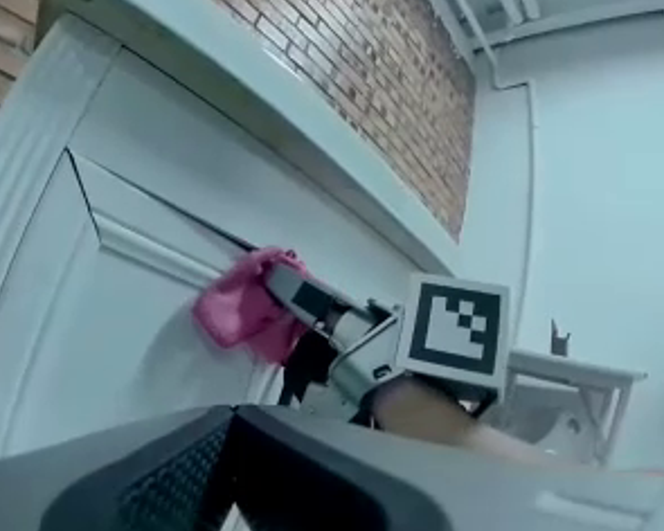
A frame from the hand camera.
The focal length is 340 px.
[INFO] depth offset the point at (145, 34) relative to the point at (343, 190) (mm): -183
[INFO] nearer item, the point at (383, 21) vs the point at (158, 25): point at (158, 25)
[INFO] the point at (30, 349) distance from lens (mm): 160
